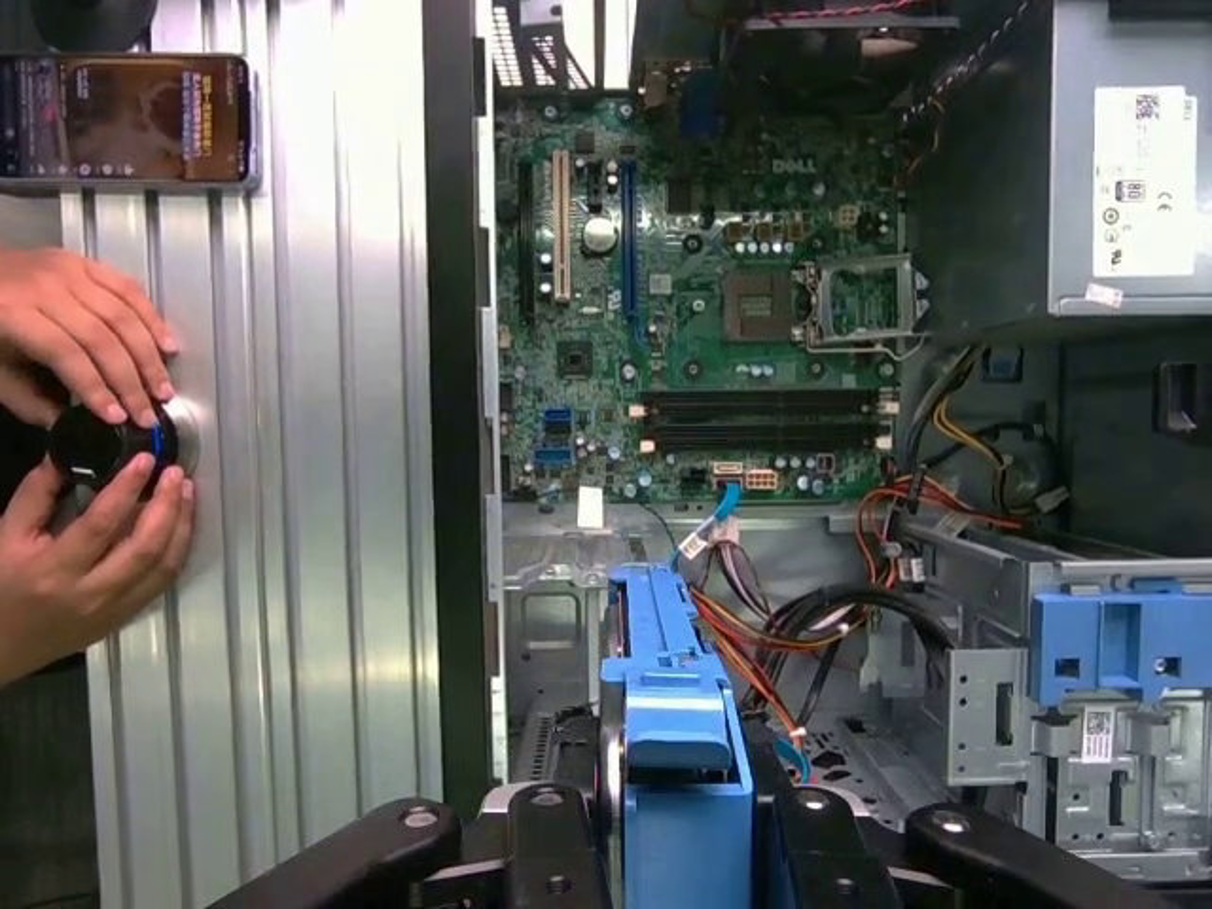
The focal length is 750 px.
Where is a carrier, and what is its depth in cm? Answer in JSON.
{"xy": [675, 730], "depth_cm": 12.0}
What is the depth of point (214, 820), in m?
0.49
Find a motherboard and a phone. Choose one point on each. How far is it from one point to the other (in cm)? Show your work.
Motherboard: at (730, 285), depth ≈ 44.6 cm
Phone: at (124, 120), depth ≈ 44.7 cm
Offset in the image plane ≈ 37.8 cm
Depth offset = 44.7 - 44.6 = 0.1 cm
Straight-line distance = sqrt(offset in the image plane^2 + depth offset^2) = sqrt(37.8^2 + 0.1^2) = 37.8 cm
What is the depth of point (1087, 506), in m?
0.43
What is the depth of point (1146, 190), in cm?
31.0
